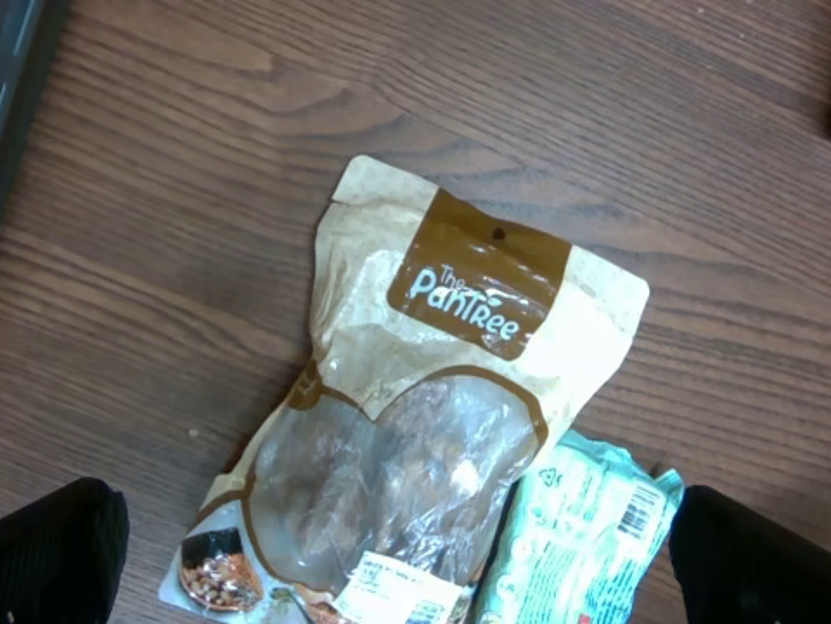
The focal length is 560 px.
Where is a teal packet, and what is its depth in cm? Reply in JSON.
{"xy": [591, 513], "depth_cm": 27.0}
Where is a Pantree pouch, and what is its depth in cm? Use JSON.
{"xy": [476, 318], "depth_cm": 25.2}
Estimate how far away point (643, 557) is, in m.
0.270
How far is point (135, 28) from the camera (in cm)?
26.2
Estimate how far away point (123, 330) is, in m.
0.269
